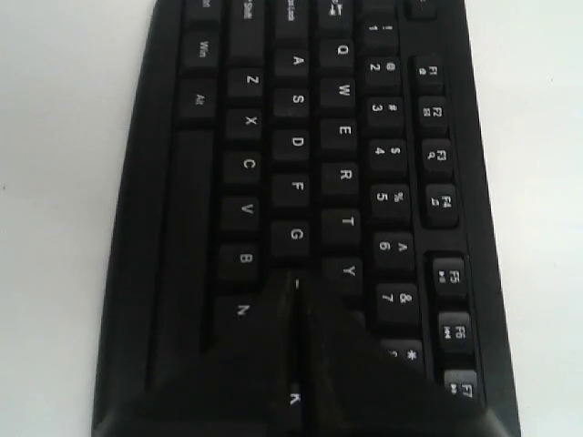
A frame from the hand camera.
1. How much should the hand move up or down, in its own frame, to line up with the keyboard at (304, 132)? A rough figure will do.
Up 4cm
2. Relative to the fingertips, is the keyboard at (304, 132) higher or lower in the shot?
Higher
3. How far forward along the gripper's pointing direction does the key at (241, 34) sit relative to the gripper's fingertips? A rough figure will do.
10cm
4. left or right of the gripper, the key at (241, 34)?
Left
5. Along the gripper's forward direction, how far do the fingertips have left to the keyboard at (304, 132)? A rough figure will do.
7cm
